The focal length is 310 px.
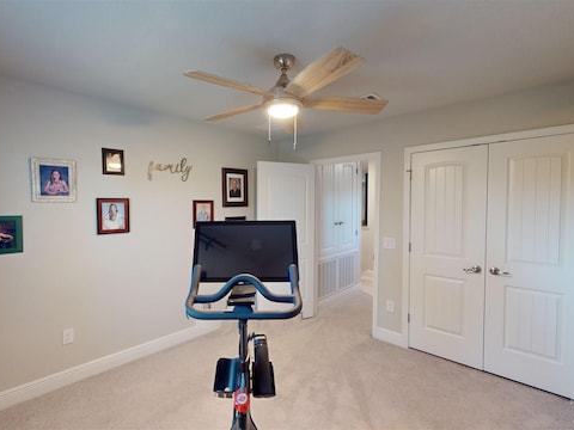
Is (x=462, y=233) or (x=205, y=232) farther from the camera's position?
(x=462, y=233)

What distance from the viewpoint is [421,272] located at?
3.23 m

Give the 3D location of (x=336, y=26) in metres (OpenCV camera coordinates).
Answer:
(0.24, -0.96, 1.61)

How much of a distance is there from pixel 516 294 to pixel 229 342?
2.61 m

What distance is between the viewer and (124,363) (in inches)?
106

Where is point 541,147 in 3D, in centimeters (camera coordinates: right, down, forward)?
(194, -52, 263)

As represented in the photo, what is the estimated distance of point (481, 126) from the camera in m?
2.88

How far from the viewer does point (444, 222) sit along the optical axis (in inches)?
121

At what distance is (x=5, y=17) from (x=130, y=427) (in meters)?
2.45

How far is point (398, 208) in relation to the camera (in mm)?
3368

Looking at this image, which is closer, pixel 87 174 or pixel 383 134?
pixel 87 174

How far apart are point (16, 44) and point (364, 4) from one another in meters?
1.90

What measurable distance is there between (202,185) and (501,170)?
281cm

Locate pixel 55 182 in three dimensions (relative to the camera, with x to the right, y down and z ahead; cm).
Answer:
(-184, -26, 226)

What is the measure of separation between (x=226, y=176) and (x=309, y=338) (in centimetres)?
207

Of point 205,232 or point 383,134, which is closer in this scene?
point 205,232

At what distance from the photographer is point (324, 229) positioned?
4.70 metres

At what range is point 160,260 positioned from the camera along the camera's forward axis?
3.02 meters

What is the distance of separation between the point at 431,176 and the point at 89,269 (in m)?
3.25

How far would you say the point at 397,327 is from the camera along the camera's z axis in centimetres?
340

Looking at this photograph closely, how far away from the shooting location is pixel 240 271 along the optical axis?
1332mm

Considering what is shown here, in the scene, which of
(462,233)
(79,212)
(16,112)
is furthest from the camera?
(462,233)

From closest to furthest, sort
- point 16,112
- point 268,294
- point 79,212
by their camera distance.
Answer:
point 268,294 → point 16,112 → point 79,212
